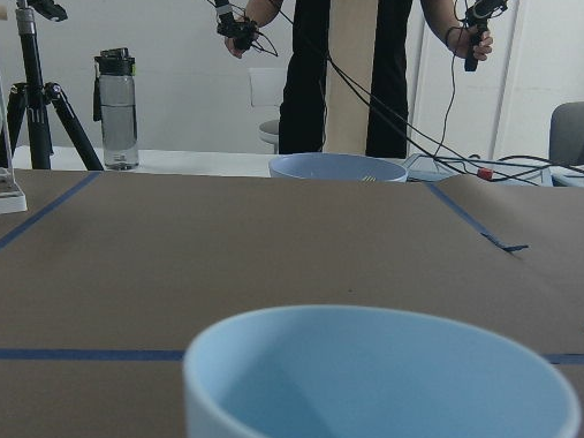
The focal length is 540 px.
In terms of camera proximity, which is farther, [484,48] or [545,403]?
[484,48]

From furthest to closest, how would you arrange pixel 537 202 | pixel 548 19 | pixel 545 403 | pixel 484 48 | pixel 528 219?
pixel 548 19, pixel 484 48, pixel 537 202, pixel 528 219, pixel 545 403

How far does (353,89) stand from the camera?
3.914ft

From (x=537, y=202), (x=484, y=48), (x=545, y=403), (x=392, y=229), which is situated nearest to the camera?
(x=545, y=403)

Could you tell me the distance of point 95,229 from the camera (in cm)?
45.5

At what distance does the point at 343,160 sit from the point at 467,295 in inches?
20.03

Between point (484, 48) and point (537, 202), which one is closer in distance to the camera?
point (537, 202)

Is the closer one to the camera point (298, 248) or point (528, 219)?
point (298, 248)

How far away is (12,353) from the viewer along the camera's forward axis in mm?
275

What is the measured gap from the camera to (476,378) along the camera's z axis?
0.148 metres

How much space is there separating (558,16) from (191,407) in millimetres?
2812

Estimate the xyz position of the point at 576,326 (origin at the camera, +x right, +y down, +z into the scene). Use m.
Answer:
(0.177, 0.067, 0.326)

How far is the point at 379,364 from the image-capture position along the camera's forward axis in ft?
0.527

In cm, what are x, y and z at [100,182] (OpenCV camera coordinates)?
(-21.2, -4.0, 60.1)

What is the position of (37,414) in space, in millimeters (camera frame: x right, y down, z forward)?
(-111, 85, 231)

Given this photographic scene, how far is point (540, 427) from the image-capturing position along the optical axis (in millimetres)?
134

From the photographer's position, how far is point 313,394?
16.1cm

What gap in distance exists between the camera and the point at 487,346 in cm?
15.0

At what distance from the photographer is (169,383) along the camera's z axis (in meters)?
0.256

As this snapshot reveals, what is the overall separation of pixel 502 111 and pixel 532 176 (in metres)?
1.643

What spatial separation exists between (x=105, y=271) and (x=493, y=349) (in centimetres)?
29.5

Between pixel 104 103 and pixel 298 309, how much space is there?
3.281 ft

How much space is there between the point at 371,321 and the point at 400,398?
0.024 metres
